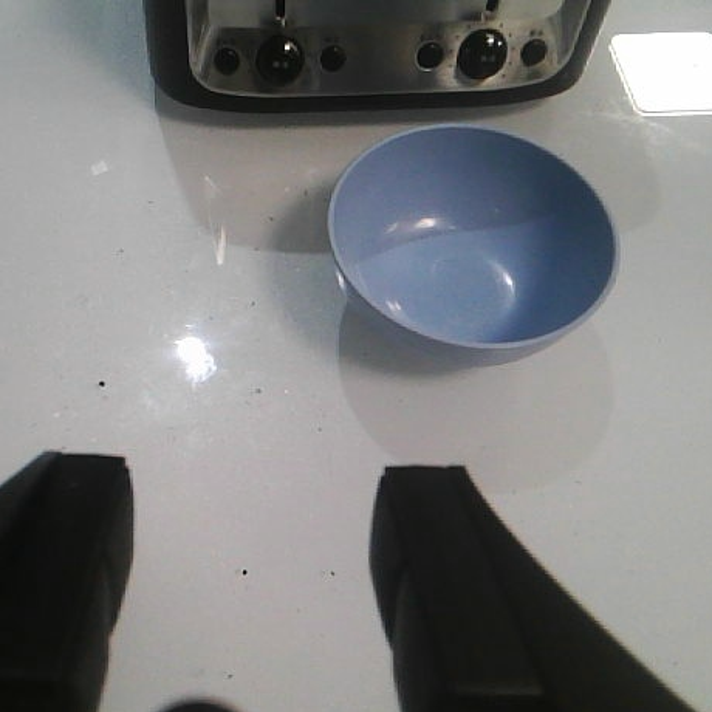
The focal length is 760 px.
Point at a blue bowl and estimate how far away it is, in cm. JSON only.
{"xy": [471, 239], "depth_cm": 41.7}
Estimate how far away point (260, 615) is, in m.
0.321
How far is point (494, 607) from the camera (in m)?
0.083
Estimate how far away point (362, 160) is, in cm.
38.2
